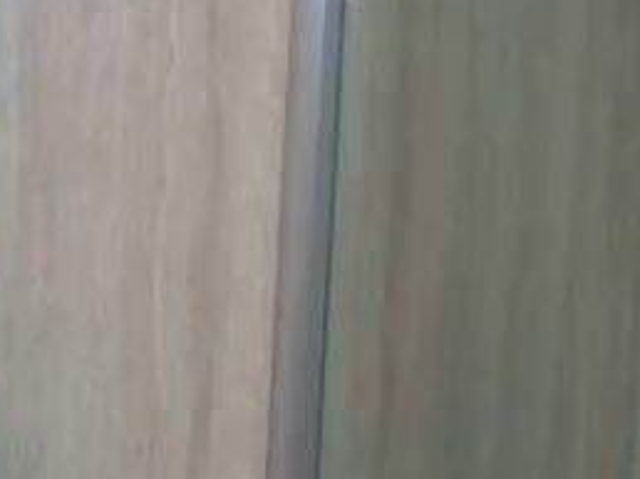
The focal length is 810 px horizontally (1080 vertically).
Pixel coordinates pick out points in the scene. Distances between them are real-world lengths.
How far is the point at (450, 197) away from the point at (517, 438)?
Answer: 6.3 in.
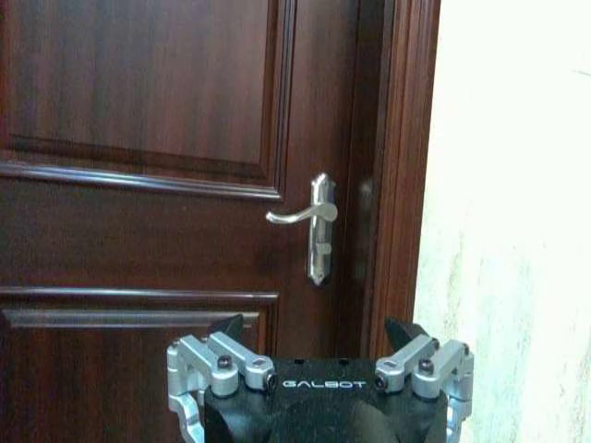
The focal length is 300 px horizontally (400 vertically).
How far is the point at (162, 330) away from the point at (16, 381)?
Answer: 8.2 in.
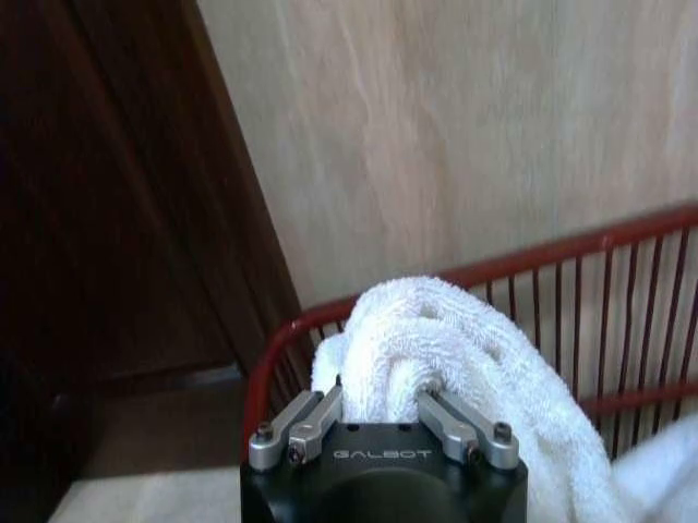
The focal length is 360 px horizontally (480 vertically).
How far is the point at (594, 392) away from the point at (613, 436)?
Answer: 1.8 in.
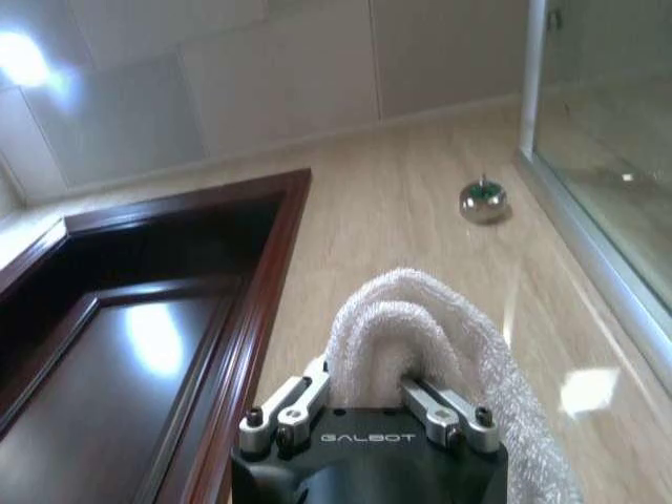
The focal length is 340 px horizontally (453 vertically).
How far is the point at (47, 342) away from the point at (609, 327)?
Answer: 48.4 in.
